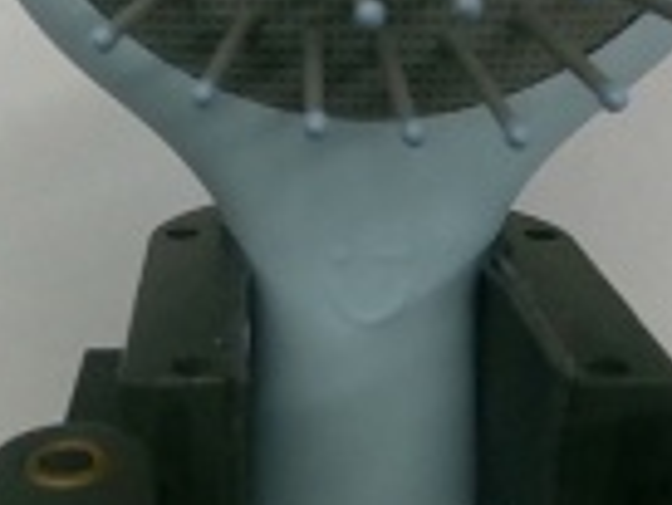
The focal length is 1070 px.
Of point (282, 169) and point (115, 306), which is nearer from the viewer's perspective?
point (282, 169)

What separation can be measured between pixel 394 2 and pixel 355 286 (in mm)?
24

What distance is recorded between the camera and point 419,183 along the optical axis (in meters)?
0.088

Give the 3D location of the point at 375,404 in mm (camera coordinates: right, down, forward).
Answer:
(3, 13, 92)

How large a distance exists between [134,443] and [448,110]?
0.117 ft

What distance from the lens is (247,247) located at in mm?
91

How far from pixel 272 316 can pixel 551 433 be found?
0.026m

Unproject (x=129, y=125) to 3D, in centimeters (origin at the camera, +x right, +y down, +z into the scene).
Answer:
(-3.8, -2.3, 19.2)

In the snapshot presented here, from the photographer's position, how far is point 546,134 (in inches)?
3.40

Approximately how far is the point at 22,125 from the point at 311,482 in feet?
0.399

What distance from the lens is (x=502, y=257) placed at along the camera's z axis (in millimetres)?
95

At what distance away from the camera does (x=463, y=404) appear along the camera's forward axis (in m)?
0.095

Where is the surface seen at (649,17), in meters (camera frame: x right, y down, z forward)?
(0.024, -0.018, 0.083)

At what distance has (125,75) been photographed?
83 mm

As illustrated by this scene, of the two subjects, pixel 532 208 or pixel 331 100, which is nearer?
pixel 331 100

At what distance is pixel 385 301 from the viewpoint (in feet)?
0.298

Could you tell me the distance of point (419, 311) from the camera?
92mm

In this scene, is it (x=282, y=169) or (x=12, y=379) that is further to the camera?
(x=12, y=379)

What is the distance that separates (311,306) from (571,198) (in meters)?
0.111

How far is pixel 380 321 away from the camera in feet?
0.299
